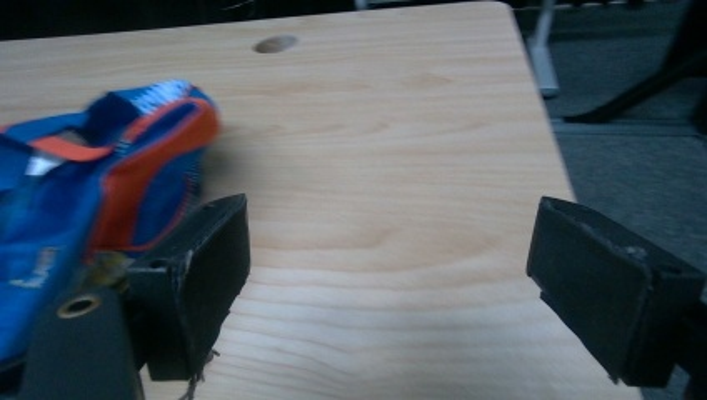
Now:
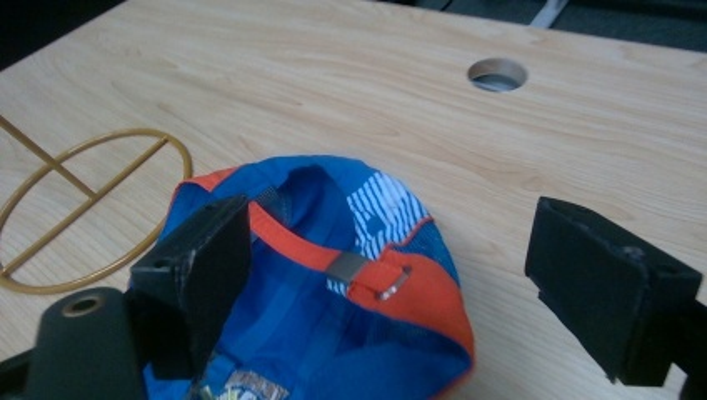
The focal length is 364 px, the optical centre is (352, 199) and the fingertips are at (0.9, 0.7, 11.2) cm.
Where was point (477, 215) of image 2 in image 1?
[263, 115]
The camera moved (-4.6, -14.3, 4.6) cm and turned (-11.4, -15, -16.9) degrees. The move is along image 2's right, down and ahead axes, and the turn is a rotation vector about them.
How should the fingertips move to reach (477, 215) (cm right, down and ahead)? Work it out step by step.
In image 1: (263, 115)
Lens distortion: small
With the camera's turn undone = (263, 115) rotated by (11.4, 15, 16.9) degrees = (397, 27)
Parallax in y = 27 - 215 = -188 px
Pixels from centre = 27 - 199 = -172 px
Depth = (focal length * move down - pixels from centre * move ahead) / parallax = (364 * (-14.3) - (-172) * 4.6) / (-188) = (-5205.2 - (-791.2)) / (-188) = -4414 / (-188) = 23.5 cm
Right of the camera = (x - centre x) * depth / focal length = (477 - 352) * 23.5 / 364 = 8.1 cm
Down from the camera = (y - centre y) * depth / focal length = (215 - 199) * 23.5 / 364 = 1.0 cm
Offset = (right, down, depth) - fingertips = (8.1, 1.0, 23.5) - (0.9, 0.7, 11.2) = (7.2, 0.3, 12.3) cm
Is that point where the fingertips would close? no
